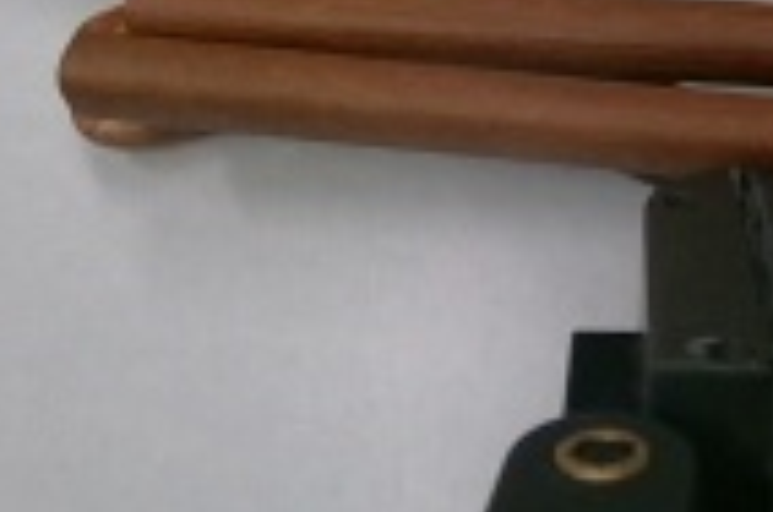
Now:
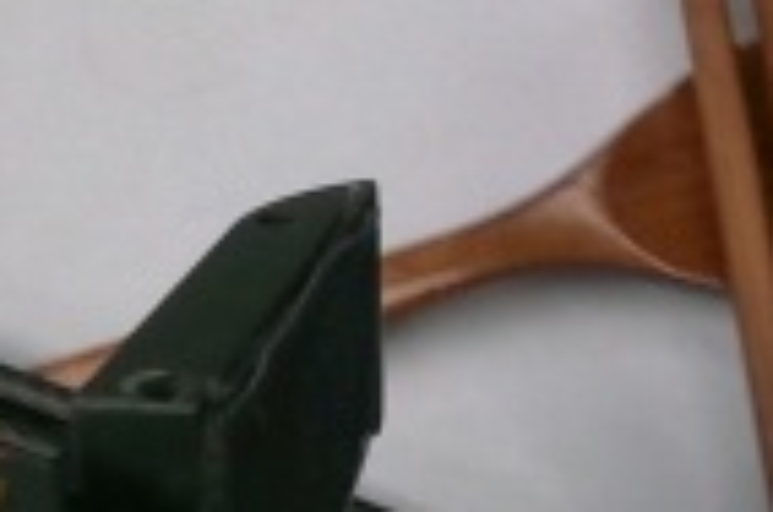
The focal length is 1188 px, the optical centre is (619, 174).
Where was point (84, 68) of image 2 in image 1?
out of view
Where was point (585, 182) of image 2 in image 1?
out of view
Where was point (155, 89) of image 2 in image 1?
out of view
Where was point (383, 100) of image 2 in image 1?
out of view
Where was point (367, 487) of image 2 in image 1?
out of view
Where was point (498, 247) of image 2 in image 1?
out of view
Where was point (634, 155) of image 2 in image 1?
out of view
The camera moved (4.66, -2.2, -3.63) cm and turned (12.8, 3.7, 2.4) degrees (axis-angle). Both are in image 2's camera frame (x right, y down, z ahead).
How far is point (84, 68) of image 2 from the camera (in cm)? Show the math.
In image 1: out of view, so can't triangulate
Depth by eye ≈ 20.3 cm
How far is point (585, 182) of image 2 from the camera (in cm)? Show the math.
In image 1: out of view, so can't triangulate
Depth by eye ≈ 16.7 cm
